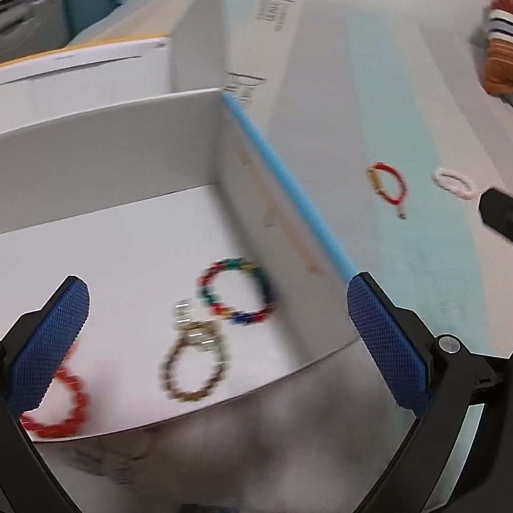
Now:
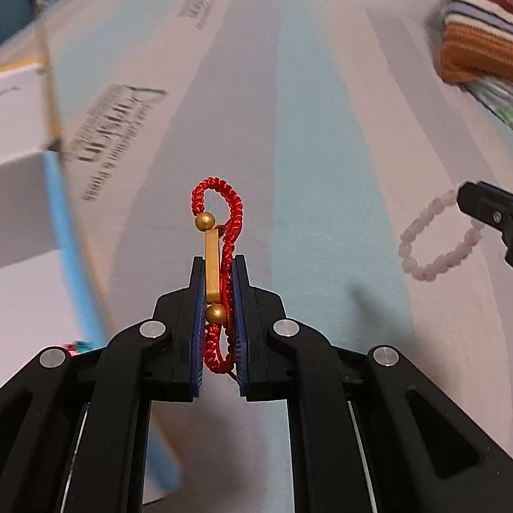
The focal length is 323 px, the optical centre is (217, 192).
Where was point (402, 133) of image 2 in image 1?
[456, 130]
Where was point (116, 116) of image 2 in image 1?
hidden
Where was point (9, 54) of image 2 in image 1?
[101, 35]
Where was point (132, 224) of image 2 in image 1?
hidden
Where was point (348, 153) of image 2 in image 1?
[418, 140]
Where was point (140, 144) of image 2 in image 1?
[252, 116]
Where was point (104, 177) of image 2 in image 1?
hidden
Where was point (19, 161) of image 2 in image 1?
[200, 95]
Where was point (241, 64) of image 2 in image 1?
[321, 64]
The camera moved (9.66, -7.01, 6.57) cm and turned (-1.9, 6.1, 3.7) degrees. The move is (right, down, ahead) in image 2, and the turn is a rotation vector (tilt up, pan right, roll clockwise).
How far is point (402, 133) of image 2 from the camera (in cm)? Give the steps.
Match in image 1: (456, 130)
Lens distortion: too large to triangulate
Depth by eye ≈ 49.6 cm
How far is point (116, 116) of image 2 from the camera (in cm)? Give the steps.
Match in image 1: hidden, so can't triangulate
Depth by eye ≈ 45.7 cm
